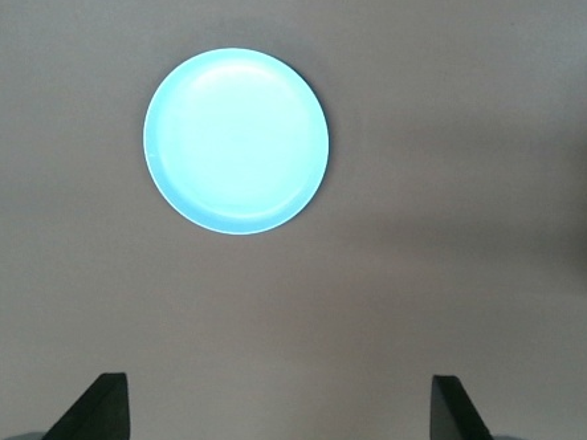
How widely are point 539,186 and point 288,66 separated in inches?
11.07

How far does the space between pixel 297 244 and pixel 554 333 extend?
0.988 ft

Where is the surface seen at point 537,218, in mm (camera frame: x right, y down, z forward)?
(254, -2, 523)

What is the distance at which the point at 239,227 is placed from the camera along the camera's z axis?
53.8 centimetres

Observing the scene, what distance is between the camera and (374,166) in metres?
0.522

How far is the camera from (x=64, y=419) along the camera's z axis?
12.6cm

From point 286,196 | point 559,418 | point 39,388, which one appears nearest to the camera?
point 286,196

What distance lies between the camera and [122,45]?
50.9 cm

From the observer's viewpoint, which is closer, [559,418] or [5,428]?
[559,418]

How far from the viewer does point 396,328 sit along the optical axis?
1.872 ft

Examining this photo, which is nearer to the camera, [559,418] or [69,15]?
[69,15]

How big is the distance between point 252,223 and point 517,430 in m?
0.395

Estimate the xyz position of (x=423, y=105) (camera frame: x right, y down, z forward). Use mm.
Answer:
(129, -113, 501)

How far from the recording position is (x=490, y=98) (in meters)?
0.494

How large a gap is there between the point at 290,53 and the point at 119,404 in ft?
1.352

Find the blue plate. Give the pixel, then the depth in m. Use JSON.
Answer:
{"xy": [237, 142], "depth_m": 0.521}

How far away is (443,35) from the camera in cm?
48.1

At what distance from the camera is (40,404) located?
637 millimetres
